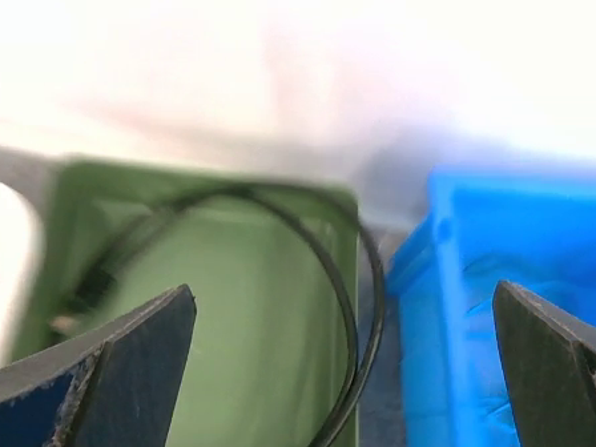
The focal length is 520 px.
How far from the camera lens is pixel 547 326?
104 mm

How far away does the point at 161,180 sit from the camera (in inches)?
13.90

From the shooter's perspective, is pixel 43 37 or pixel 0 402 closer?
pixel 0 402

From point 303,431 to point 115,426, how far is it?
0.822 feet

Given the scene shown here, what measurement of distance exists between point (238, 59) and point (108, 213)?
0.483ft

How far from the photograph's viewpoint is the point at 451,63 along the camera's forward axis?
0.880 feet

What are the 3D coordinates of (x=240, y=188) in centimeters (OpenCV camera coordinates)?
(-3.8, -2.3, 35.3)

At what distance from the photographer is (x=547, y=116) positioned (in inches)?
11.35

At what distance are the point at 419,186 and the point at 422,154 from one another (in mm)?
40

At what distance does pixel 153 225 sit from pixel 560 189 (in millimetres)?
271

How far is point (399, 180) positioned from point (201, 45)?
0.165m

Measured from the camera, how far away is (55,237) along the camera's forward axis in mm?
319

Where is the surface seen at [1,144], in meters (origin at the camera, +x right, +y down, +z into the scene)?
(-0.218, -0.058, 0.407)

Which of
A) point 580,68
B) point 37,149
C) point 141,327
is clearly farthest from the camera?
point 37,149

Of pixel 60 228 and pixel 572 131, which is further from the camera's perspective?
pixel 60 228

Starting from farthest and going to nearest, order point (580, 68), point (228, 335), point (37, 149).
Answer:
point (37, 149), point (228, 335), point (580, 68)

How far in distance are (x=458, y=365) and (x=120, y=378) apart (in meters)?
0.180

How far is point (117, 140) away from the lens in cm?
40.0

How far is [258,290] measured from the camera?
37.1cm

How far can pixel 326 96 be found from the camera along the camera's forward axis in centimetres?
31.2

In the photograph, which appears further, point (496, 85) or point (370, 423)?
point (370, 423)

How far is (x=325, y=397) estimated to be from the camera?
340 mm

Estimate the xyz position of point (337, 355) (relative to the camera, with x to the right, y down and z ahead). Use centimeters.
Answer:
(2.7, 9.0, 35.1)
